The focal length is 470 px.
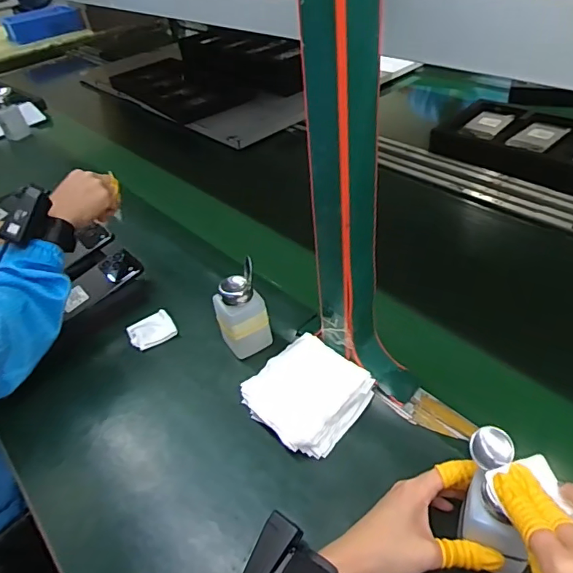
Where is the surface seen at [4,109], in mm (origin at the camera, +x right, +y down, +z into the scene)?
(-734, -461, 1227)

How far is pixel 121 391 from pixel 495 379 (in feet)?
1.542

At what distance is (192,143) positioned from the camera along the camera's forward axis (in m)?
1.181

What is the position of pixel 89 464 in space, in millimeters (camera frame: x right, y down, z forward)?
(-213, 191, 508)

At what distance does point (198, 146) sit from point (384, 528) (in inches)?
39.86

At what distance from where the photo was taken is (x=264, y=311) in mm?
580

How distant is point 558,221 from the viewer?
2.478 feet

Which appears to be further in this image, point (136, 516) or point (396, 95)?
point (396, 95)

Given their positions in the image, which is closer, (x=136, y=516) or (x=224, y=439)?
(x=136, y=516)

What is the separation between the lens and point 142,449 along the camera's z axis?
51.2cm

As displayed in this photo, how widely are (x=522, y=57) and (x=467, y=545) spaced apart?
0.354 meters

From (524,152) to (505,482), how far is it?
0.781 meters

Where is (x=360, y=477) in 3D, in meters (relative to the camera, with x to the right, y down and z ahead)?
(0.074, 0.191, 0.470)

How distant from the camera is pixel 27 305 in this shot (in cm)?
55.0

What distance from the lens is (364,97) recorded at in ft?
1.216

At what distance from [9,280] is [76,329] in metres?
0.132

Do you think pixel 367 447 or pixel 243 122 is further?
pixel 243 122

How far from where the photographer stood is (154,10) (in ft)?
2.373

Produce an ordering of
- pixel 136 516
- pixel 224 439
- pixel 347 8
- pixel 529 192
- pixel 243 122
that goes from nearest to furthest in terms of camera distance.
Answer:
pixel 347 8 < pixel 136 516 < pixel 224 439 < pixel 529 192 < pixel 243 122

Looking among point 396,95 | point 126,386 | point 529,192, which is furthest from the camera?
point 396,95

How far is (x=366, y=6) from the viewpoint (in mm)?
332

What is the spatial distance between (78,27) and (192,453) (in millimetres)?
2505

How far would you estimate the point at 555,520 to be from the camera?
0.305m
